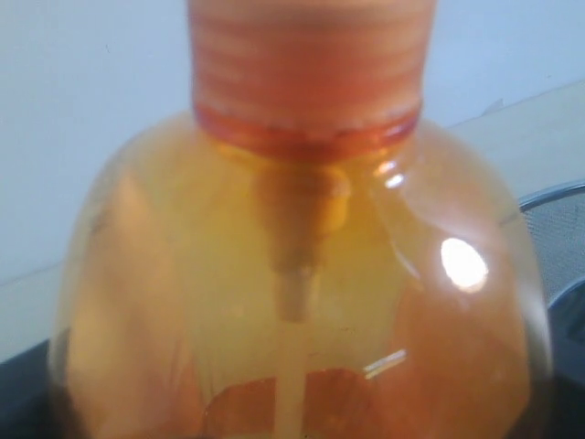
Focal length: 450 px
What depth does the camera see the spot at pixel column 471, row 52 at (cm)?
Estimated at 41.5 centimetres.
From the viewpoint of this shot, is the spot at pixel column 414, row 48 under 60 centimetres away? Answer yes or no.
yes
closer to camera: the spot at pixel column 543, row 230 or the spot at pixel column 535, row 14?
Closer: the spot at pixel column 543, row 230
What distance is the spot at pixel column 65, row 222 from the camera at (cm)?
I'd say 44.0 centimetres.
The spot at pixel column 48, row 267 is how far from the camera (cm)?
Roughly 46.0 centimetres from the viewpoint.
Is the spot at pixel column 85, row 79 more than 80 centimetres from where the picture was taken? Answer yes or no.
no
